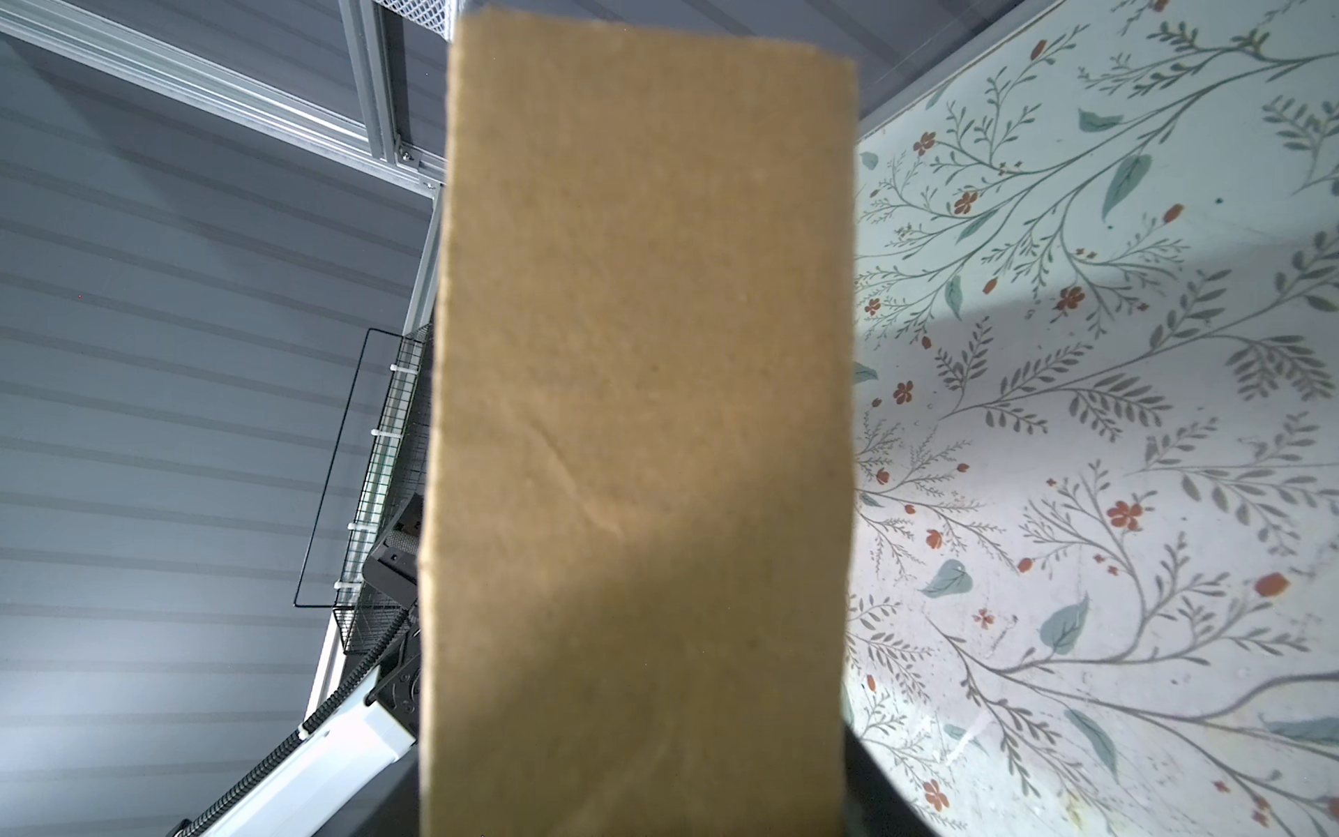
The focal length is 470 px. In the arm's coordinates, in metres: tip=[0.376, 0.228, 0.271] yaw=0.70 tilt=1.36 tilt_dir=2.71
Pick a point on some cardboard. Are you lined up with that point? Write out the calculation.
Cardboard: pixel (639, 495)
Where the gripper would land if lowered straight down: (1203, 717)
Gap right in the picture: about 0.051 m (as if seen from straight overhead; perspective puts the point's pixel left of the landing spot)
Gap up in the picture: about 0.009 m
Picture right, in the arm's axes = (cos(yaw), sin(yaw)) = (cos(0.70), sin(0.70)) = (0.765, 0.644)
Picture up, in the arm's axes = (-sin(yaw), cos(yaw)) = (-0.644, 0.765)
Move = gap right * picture right + gap up * picture up = 0.051 * (0.765, 0.644) + 0.009 * (-0.644, 0.765) = (0.033, 0.040) m
New position = tip + move = (0.376, 0.228) + (0.033, 0.040) = (0.409, 0.268) m
Length of the move = sqrt(0.033^2 + 0.040^2) = 0.052 m
Lined up (within 0.02 m)? 0.052 >= 0.02, so no
